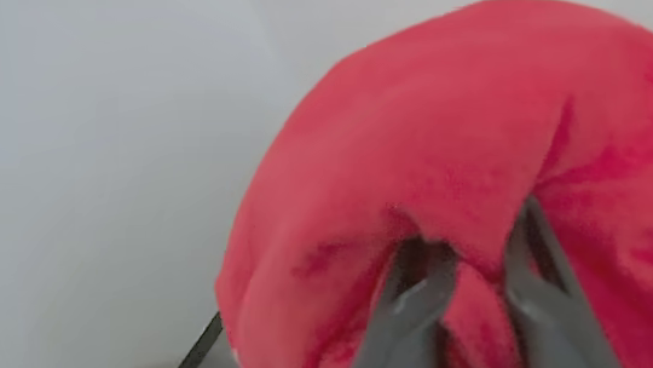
The point at (258, 46) and the point at (13, 172) differ in depth, and the closer of them is the point at (13, 172).
Measured from the camera, the point at (138, 207) is 62.7 cm away.
From the lens, the point at (22, 366) is about 59.3 cm away.
Comparing how far the point at (139, 282) and the point at (23, 142) are from the camera, the farther is the point at (139, 282).
The point at (80, 26) has a depth from the camera of 51.9 cm.
The real-world distance between the point at (22, 366) and the point at (139, 282) is approximately 11.5 cm.
As the crow flies, the point at (13, 172) to the point at (138, 207) is 12.3 cm.
